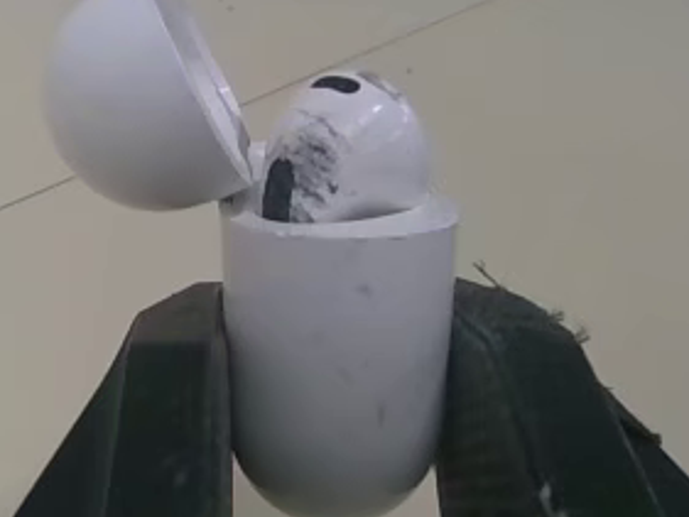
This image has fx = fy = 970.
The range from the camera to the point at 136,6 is 0.077 meters.
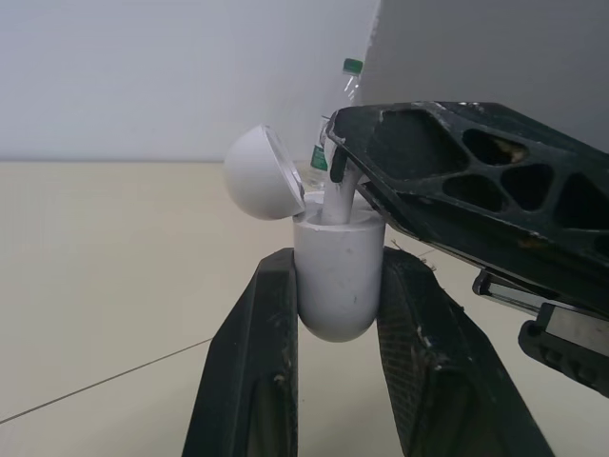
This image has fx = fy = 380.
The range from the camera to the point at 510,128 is 0.062 meters.
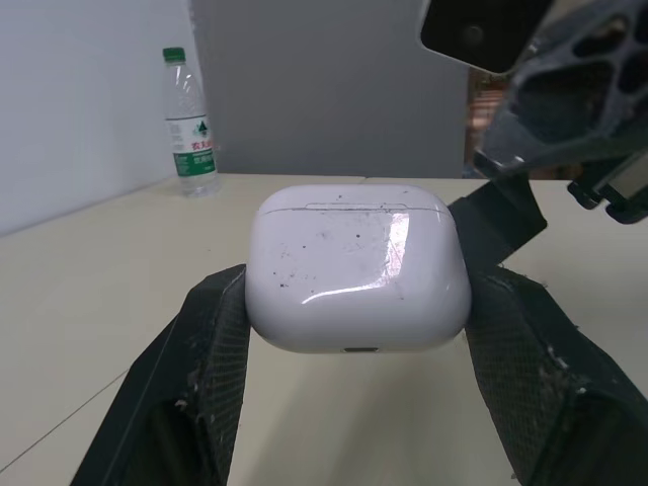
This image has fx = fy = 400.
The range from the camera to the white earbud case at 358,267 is 0.083 meters.
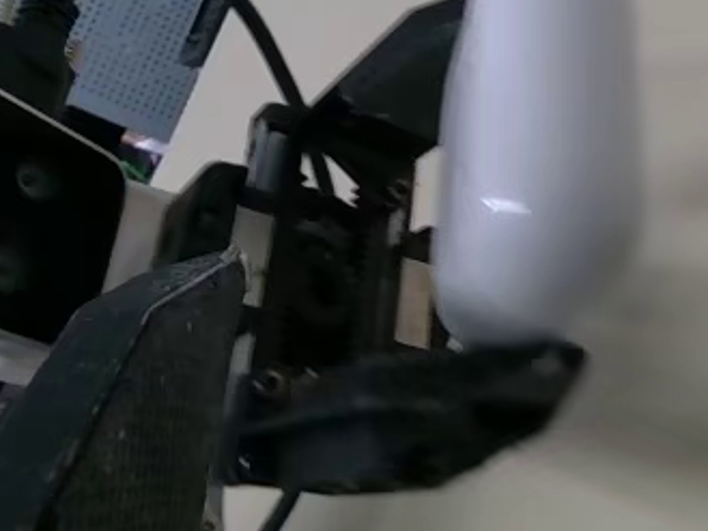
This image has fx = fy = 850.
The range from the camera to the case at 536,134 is 0.093 meters.
